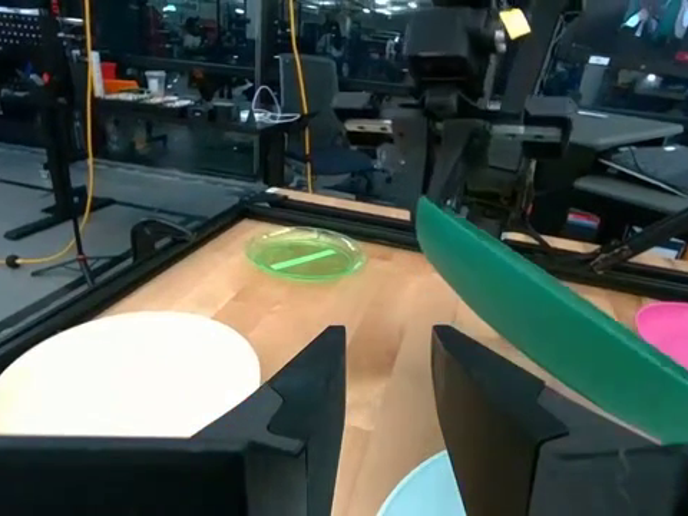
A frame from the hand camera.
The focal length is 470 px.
How far is the light blue plate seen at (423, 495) from where the picture was taken?
A. 129.6 centimetres
B. 60.3 centimetres
C. 28.0 centimetres
D. 278.6 centimetres
C
Gripper-to-light blue plate alignment offset, please.
A. left 3.8 centimetres, up 17.3 centimetres
B. right 3.8 centimetres, down 17.3 centimetres
C. right 3.8 centimetres, up 17.3 centimetres
D. left 3.8 centimetres, down 17.3 centimetres
B
